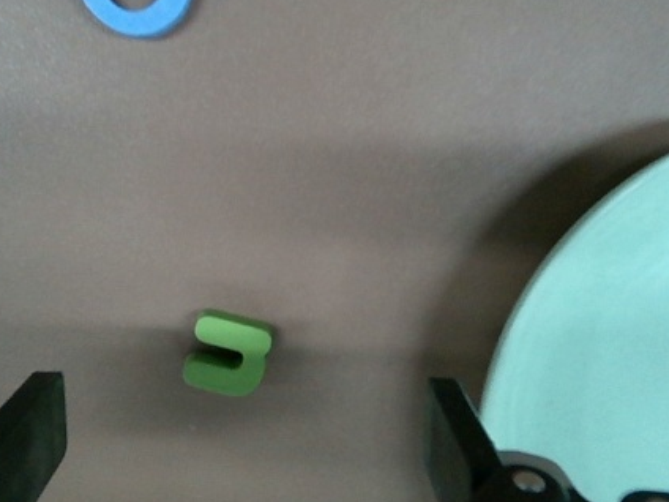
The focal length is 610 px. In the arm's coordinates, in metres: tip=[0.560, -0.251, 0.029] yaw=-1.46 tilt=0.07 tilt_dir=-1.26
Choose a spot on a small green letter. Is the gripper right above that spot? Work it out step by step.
Small green letter: pixel (232, 370)
Spot straight below the gripper: (245, 370)
Offset right in the picture ≈ -0.004 m
Offset up in the picture ≈ 0.000 m
Picture right, in the arm's axes = (cos(yaw), sin(yaw)) = (cos(-1.46), sin(-1.46)) = (0.111, -0.994)
Picture up, in the arm's axes = (-sin(yaw), cos(yaw)) = (0.994, 0.111)
Move = offset right × picture right + offset up × picture up = -0.004 × (0.111, -0.994) + 0.000 × (0.994, 0.111) = (0.000, 0.004) m
New position = tip + move = (0.560, -0.251) + (0.000, 0.004) = (0.560, -0.247) m
Distance to move = √(0.000² + 0.004²) = 0.004 m
Lined up (within 0.02 m)? 0.004 < 0.02, so yes
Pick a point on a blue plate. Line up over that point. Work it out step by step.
Blue plate: pixel (638, 370)
Spot straight below the gripper: (245, 370)
Offset right in the picture ≈ 0.128 m
Offset up in the picture ≈ -0.005 m
Picture right, in the arm's axes = (cos(yaw), sin(yaw)) = (cos(-1.46), sin(-1.46)) = (0.111, -0.994)
Picture up, in the arm's axes = (-sin(yaw), cos(yaw)) = (0.994, 0.111)
Move = offset right × picture right + offset up × picture up = 0.128 × (0.111, -0.994) + (-0.005) × (0.994, 0.111) = (0.009, -0.128) m
New position = tip + move = (0.560, -0.251) + (0.009, -0.128) = (0.569, -0.379) m
Distance to move = √(0.009² + (-0.128)²) = 0.128 m
Lined up to begin with (within 0.02 m)? 0.128 ≥ 0.02, so no
